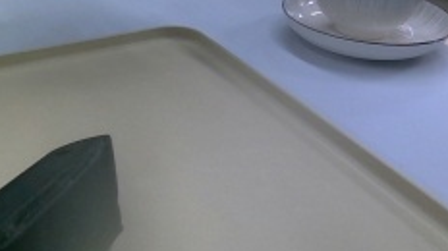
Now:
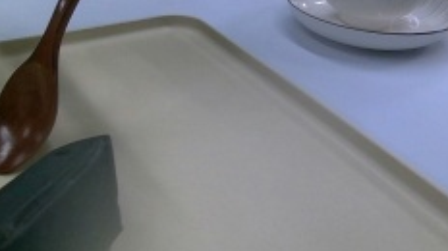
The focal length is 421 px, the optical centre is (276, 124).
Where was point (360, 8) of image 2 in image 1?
[355, 19]
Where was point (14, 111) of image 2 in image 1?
moved
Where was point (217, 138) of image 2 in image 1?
[215, 149]
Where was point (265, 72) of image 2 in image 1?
[263, 83]
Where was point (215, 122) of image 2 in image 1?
[213, 133]
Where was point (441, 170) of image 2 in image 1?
[436, 180]
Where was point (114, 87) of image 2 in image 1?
[114, 99]
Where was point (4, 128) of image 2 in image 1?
moved
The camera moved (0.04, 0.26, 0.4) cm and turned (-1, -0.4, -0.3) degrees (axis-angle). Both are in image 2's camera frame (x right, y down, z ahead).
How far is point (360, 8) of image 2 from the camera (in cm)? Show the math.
In image 1: (355, 19)
Lens distortion: small
Without the rotation = (355, 19) rotated by (1, 0.4, 0.3) degrees = (359, 11)
Disparity in y = 11 - 8 = 3 px, too small to triangulate
Depth ≈ 39.6 cm
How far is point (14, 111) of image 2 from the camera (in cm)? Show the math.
In image 1: it moved, so can't triangulate
Depth ≈ 23.7 cm
